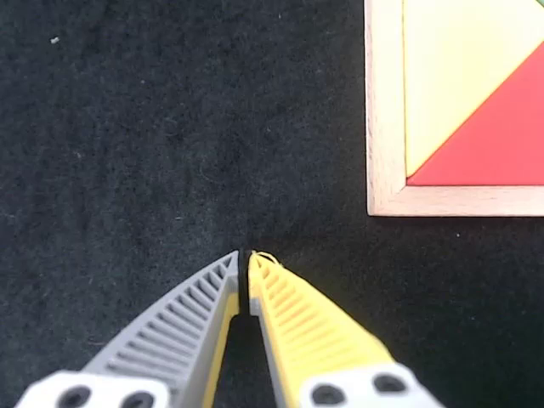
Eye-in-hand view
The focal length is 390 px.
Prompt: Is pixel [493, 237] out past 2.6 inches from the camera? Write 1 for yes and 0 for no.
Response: 1

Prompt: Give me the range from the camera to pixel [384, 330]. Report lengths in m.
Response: 0.125 metres

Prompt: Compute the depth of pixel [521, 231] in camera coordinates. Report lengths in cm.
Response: 12.6 centimetres

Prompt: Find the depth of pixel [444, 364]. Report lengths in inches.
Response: 4.9 inches

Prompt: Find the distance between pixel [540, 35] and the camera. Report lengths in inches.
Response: 4.8 inches

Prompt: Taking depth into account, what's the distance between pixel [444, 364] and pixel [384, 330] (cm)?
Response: 2.3 centimetres

